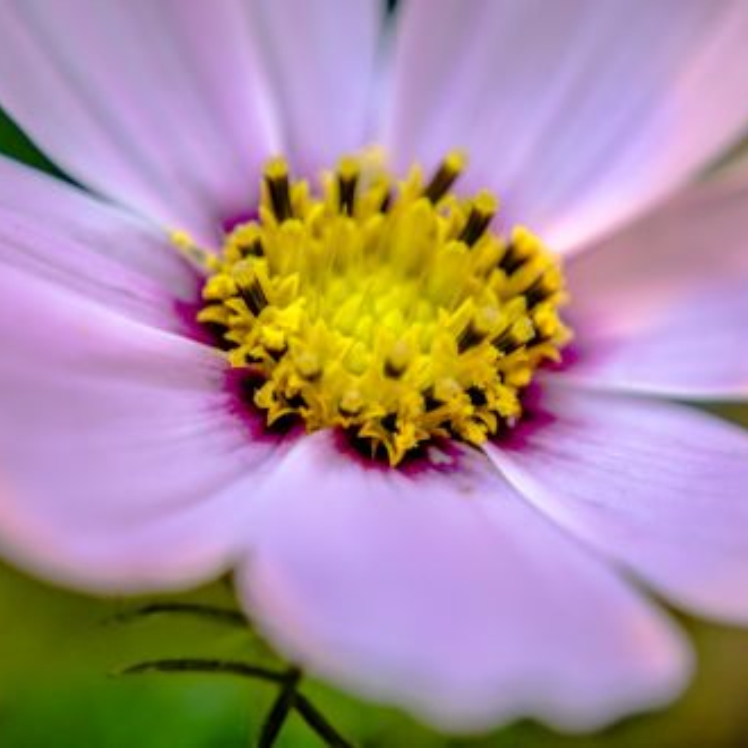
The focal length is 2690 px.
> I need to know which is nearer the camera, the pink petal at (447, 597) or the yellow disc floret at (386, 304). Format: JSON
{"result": "pink petal"}
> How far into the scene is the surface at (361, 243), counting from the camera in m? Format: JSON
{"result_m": 0.108}
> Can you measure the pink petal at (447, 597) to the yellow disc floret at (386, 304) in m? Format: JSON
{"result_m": 0.025}
